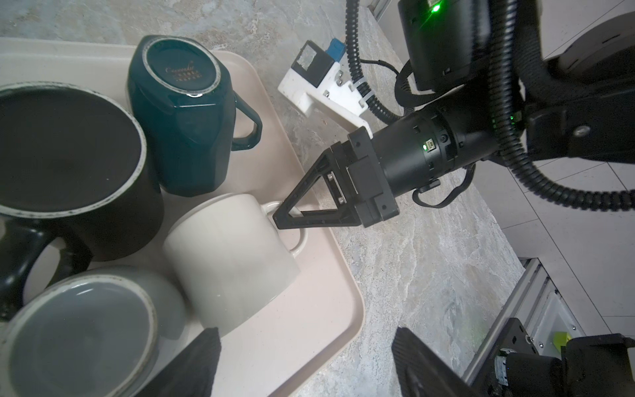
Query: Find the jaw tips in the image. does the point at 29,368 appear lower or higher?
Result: lower
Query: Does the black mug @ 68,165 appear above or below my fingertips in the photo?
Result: above
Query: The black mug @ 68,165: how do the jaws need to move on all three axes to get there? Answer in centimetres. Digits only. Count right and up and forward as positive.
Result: [-12.8, 5.4, 5.4]
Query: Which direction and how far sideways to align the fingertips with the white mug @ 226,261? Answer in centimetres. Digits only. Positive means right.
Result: -5.7
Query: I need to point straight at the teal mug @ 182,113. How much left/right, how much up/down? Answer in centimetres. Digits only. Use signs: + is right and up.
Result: [-8.3, 7.4]
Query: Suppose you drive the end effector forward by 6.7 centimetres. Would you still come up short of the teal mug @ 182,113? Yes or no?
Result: yes
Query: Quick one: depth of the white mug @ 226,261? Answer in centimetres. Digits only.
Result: 15.6
